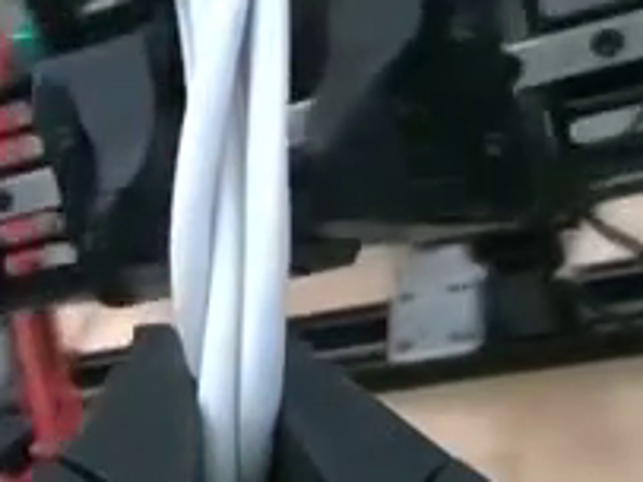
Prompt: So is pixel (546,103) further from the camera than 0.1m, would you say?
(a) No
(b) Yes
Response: (b) Yes

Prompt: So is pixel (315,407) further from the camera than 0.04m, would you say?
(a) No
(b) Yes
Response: (b) Yes

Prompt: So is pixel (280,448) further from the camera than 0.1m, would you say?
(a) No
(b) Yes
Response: (a) No

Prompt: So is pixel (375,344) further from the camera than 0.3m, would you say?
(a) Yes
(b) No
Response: (a) Yes

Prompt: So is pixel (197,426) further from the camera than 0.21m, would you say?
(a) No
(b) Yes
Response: (a) No

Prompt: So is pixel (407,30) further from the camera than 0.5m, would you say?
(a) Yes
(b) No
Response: (b) No

